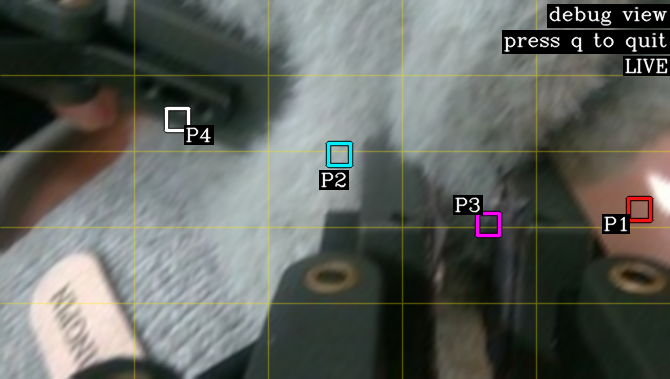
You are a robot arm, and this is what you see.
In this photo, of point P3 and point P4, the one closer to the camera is point P3.
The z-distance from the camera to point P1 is 21.4 centimeters.
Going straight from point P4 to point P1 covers 16.4 centimeters.
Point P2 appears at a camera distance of 10.8 centimeters.
